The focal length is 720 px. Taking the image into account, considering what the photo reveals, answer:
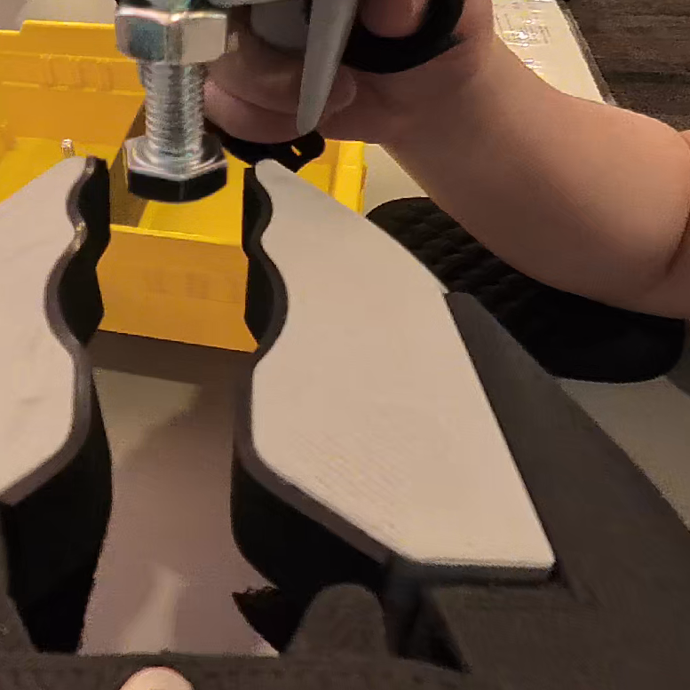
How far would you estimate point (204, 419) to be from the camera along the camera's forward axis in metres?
0.400

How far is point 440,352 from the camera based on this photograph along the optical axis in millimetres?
91

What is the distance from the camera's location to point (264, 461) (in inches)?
2.96

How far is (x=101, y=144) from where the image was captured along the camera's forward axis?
20.96 inches

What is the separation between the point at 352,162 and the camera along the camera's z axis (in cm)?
46.1

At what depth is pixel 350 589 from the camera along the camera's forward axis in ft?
0.220

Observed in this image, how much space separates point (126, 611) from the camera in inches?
13.20

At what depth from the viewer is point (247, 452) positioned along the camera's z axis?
76mm
